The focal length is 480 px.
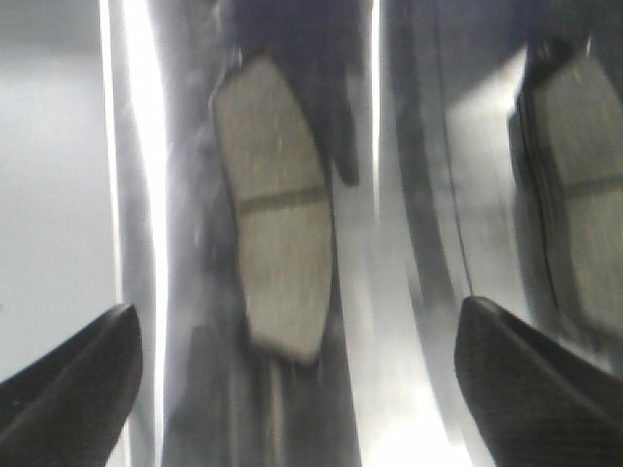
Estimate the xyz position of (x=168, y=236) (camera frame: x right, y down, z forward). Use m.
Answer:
(-0.047, 0.008, 0.172)

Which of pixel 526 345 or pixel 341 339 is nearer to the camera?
pixel 526 345

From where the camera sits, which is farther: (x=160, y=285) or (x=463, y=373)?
(x=160, y=285)

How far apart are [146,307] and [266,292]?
0.143 ft

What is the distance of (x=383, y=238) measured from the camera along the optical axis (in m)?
0.176

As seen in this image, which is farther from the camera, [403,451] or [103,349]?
[403,451]

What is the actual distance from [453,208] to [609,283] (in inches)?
2.52

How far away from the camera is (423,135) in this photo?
180 millimetres

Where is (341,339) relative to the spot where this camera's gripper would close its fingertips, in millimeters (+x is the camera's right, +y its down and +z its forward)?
(15, 15, 54)

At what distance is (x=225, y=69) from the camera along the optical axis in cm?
17.6

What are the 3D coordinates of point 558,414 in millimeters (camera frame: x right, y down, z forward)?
(40, 31, 75)

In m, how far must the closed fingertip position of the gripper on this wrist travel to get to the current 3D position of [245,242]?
0.059

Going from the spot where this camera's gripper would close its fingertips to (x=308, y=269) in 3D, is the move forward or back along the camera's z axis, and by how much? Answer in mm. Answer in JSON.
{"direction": "forward", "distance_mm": 52}

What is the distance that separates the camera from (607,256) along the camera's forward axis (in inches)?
7.10

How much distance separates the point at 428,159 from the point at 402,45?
4.4cm

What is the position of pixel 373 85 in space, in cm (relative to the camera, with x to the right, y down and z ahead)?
(2.8, -4.9, 18.0)

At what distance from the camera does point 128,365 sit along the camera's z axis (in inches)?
3.64

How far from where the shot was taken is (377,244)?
17.6 cm

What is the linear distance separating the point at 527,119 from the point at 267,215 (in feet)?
0.347

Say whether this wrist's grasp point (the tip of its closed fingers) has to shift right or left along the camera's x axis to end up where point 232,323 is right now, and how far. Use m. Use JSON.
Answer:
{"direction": "left", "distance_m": 0.024}

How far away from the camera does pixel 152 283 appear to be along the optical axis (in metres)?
0.172

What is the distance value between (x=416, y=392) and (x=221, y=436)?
0.237 feet

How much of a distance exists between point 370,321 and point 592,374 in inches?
3.86

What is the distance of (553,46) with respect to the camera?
0.188 m

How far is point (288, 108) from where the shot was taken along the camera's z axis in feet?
0.580
